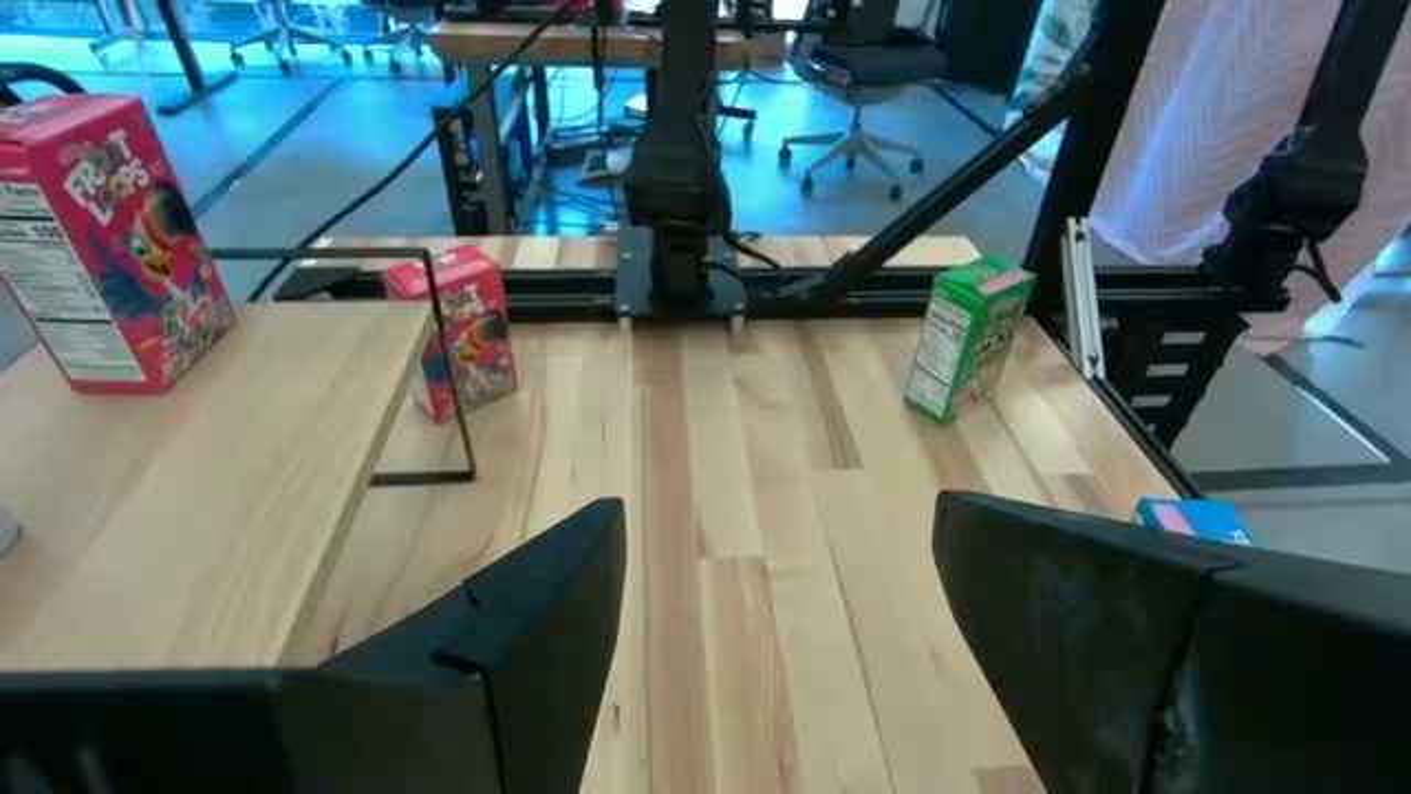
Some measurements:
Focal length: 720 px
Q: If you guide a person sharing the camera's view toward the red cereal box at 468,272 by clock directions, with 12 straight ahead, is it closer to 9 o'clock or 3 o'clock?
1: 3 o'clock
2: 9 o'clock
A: 2: 9 o'clock
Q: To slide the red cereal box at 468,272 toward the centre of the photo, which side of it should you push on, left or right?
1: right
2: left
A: 2: left
